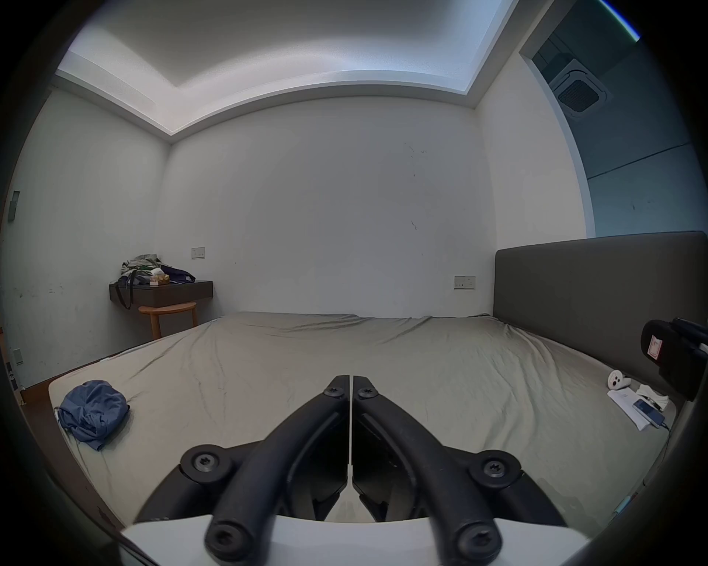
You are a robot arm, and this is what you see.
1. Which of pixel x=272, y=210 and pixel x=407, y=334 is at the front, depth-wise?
pixel x=407, y=334
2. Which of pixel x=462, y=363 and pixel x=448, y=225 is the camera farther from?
pixel x=448, y=225
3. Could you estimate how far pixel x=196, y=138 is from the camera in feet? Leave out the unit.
4.8
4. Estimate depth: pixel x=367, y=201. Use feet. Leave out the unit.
4.7
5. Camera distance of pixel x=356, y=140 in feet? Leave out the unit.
4.5
